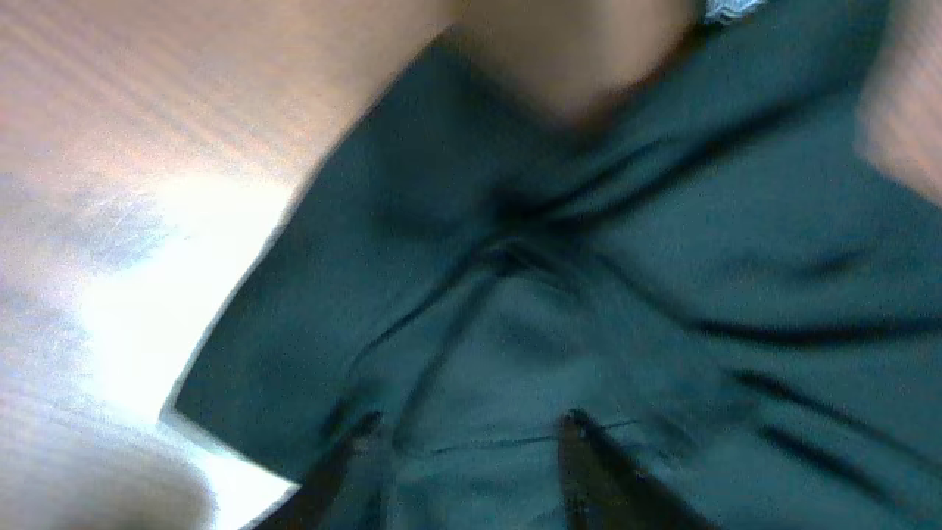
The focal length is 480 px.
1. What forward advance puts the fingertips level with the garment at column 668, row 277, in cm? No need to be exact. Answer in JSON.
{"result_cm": 14}
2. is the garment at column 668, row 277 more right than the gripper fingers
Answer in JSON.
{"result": true}
